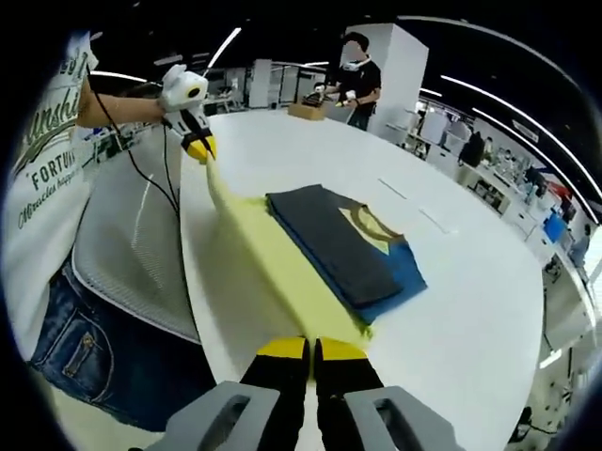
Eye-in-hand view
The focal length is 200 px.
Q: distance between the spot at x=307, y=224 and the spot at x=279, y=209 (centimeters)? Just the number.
6.4

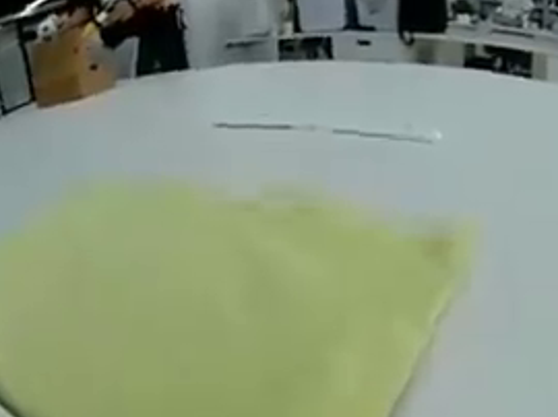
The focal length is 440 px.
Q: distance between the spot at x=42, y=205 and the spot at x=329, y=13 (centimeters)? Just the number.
225.7

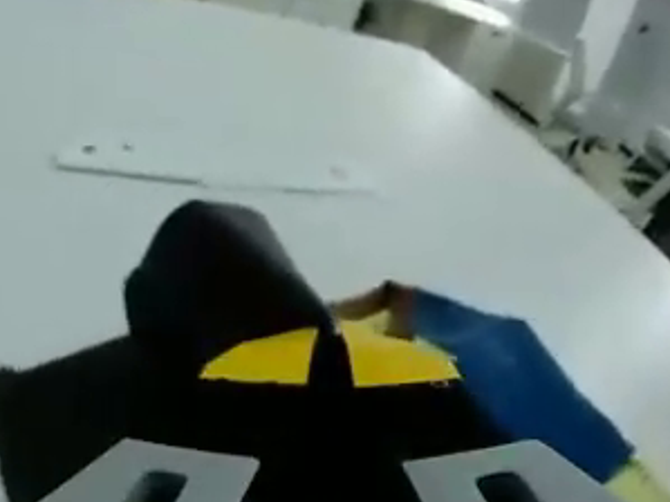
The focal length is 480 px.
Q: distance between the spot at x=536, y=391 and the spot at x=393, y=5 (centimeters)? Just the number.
306.0

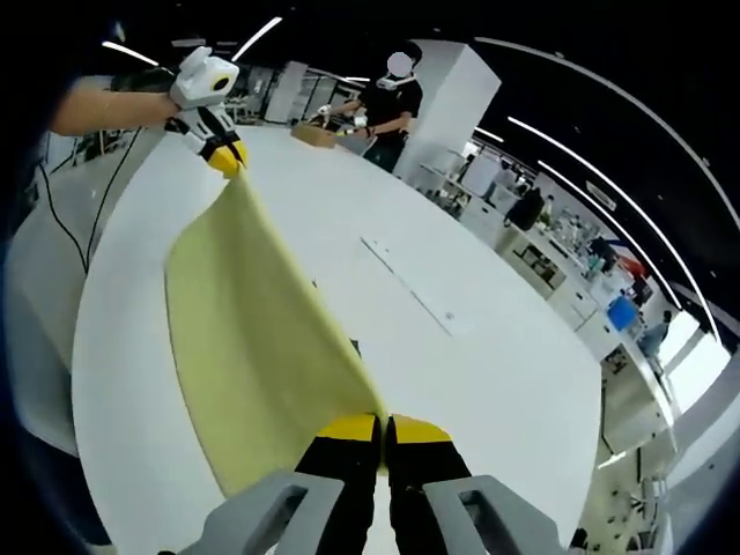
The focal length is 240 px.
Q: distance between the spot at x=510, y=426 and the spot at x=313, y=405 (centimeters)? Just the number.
30.8

